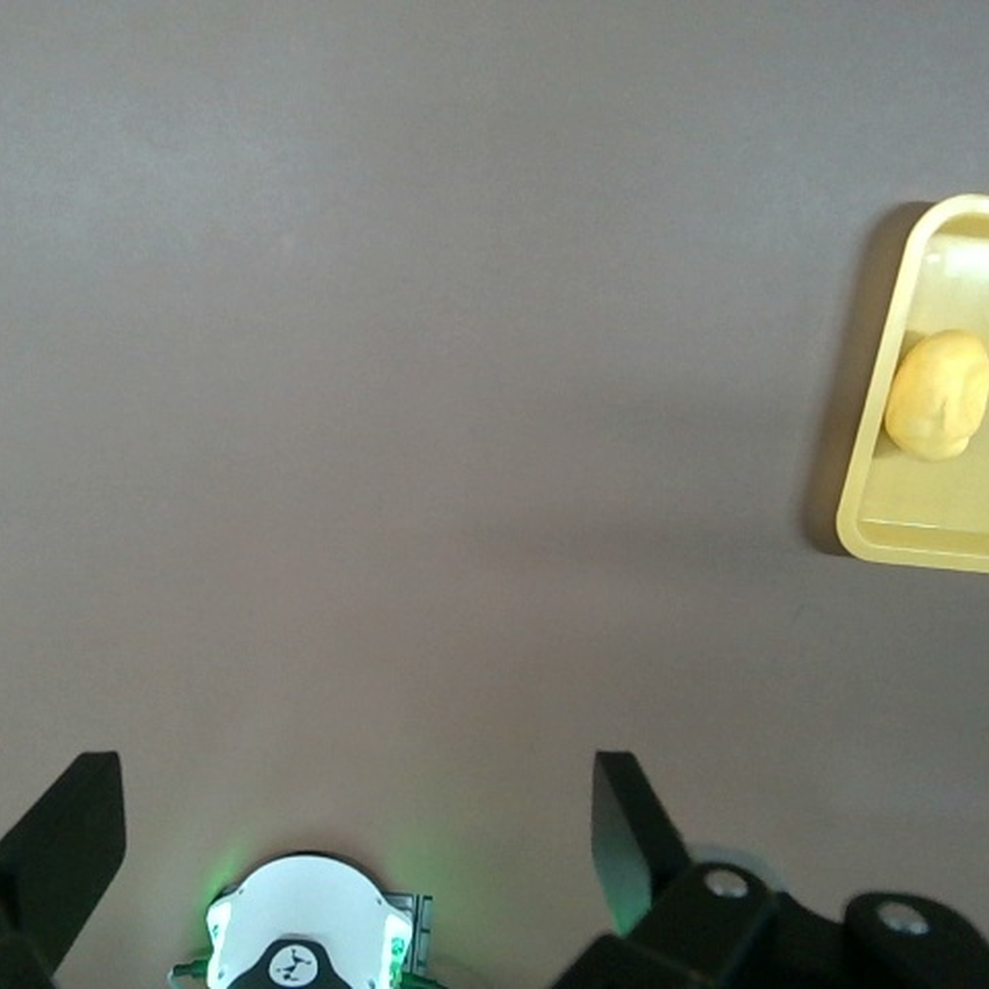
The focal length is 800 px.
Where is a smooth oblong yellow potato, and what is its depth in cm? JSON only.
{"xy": [942, 382], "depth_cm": 55.0}
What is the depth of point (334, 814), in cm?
69.2
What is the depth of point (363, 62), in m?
0.54
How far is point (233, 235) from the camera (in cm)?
57.4
